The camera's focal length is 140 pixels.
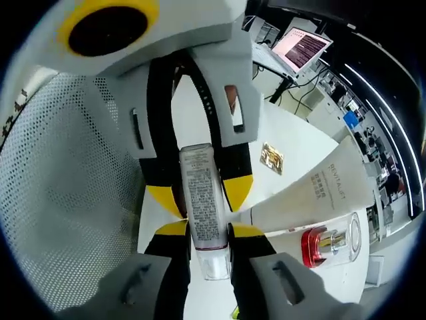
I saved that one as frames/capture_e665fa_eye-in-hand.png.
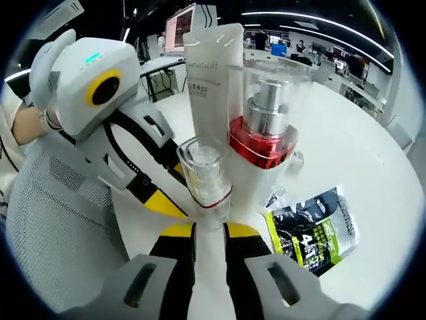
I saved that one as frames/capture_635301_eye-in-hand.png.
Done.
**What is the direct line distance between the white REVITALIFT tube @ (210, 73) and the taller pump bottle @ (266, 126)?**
0.049 meters

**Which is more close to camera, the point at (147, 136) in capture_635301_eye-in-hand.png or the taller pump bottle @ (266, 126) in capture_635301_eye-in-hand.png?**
the taller pump bottle @ (266, 126) in capture_635301_eye-in-hand.png

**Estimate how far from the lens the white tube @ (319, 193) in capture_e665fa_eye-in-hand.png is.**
0.093 meters

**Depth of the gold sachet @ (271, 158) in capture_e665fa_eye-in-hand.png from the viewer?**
0.304 meters

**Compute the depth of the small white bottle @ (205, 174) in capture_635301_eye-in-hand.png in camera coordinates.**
0.079 meters

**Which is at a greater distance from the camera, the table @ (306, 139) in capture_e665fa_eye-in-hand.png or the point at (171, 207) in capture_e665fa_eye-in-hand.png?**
the table @ (306, 139) in capture_e665fa_eye-in-hand.png

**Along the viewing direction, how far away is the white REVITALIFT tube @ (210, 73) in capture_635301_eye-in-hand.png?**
0.078 meters

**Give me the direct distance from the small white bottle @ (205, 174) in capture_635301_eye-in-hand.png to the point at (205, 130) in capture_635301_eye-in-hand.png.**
0.047 meters

